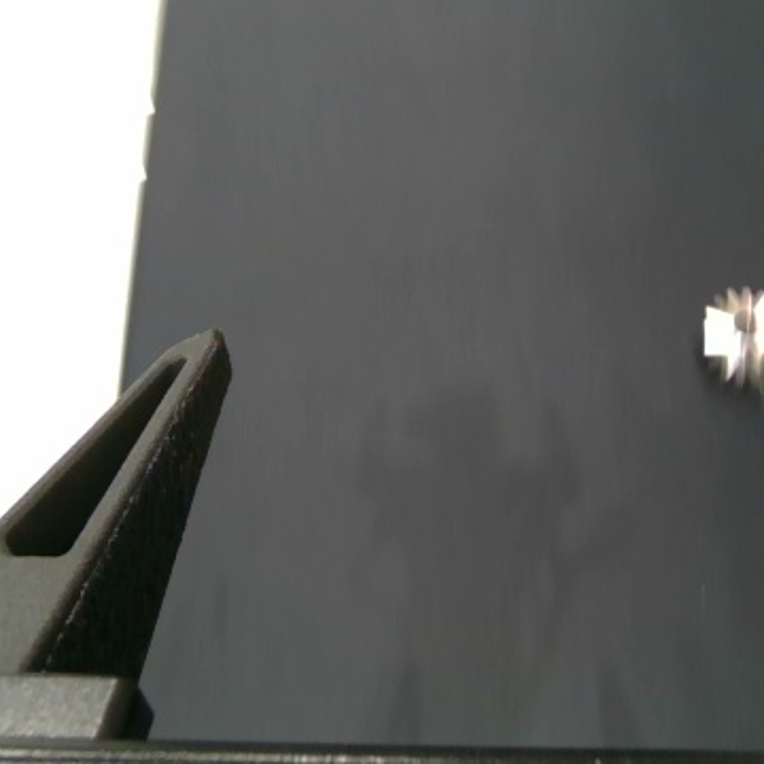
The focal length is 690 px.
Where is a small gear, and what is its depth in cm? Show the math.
Position in the image: (743, 317)
Endpoints: (747, 287), (747, 383)
Apparent size = 383 - 287 = 96 px
Real size ~ 5.9 cm
Distance from the camera = focal length * real size / apparent size = 690 * 5.9 / 96 = 42.4 cm
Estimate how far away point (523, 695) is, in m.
0.37
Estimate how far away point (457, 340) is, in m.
0.47
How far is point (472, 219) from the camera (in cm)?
51.1
